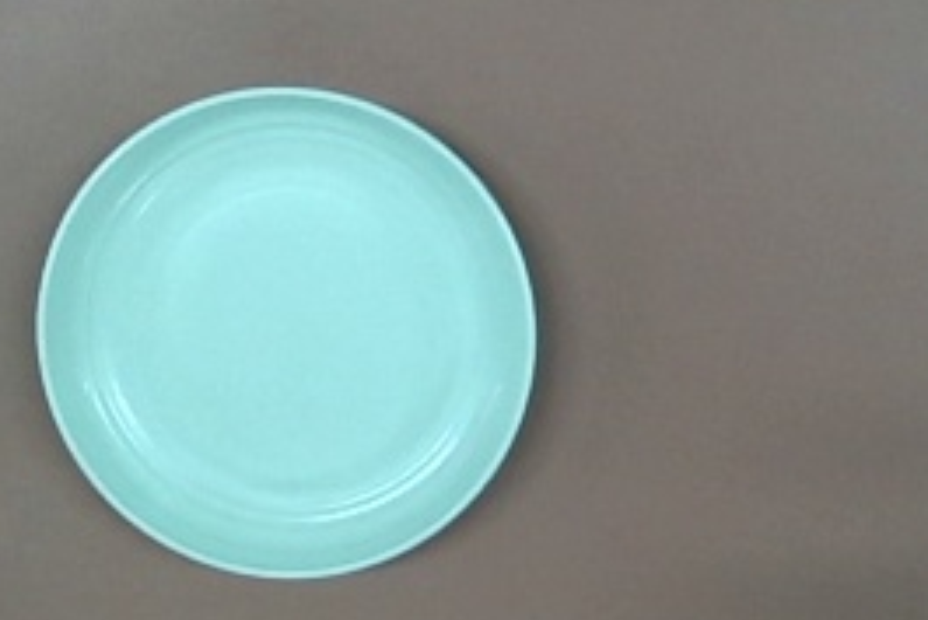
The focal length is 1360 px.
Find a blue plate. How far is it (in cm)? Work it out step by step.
Pixel: (285, 331)
Edge pixels: (36, 332), (534, 332)
Span in pixels = 534 - 36 = 498 px
Real span ≈ 19.8 cm
Distance from the camera = focal length × real span / span in pixels = 1360 × 19.8 / 498 = 54.1 cm
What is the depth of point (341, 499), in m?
0.57
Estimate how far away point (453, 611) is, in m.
0.58
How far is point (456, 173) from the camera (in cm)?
53.1
